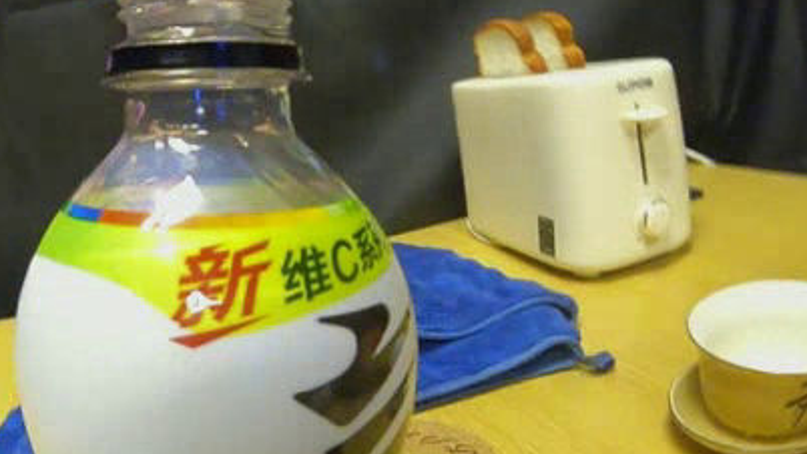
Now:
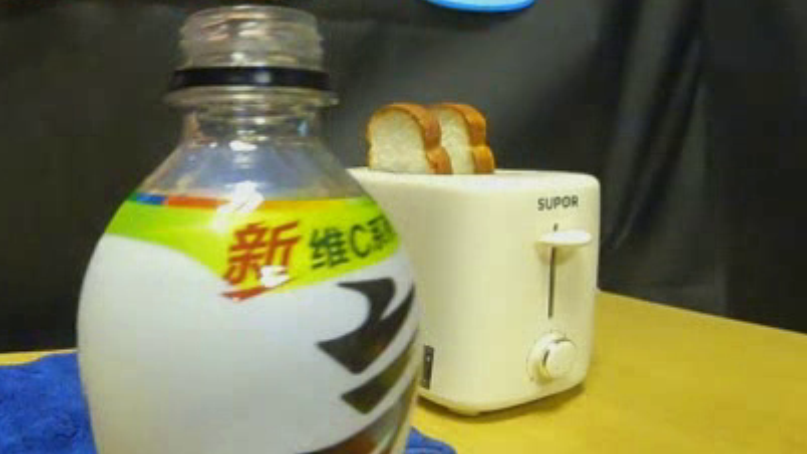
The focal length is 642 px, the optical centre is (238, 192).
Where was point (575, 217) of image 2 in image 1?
[652, 96]
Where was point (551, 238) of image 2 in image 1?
[634, 115]
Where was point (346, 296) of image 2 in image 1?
moved
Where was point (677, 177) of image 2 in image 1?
[776, 51]
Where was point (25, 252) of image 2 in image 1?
hidden
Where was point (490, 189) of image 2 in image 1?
[578, 81]
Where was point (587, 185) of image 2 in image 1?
[661, 67]
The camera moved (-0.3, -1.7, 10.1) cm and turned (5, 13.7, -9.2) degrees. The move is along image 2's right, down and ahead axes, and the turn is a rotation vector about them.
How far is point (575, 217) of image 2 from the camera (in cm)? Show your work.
Match in image 1: (652, 96)
Lens distortion: too large to triangulate
Depth ~ 39.7 cm
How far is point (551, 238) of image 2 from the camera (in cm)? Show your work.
Match in image 1: (634, 115)
Lens distortion: too large to triangulate
Depth ~ 38.5 cm
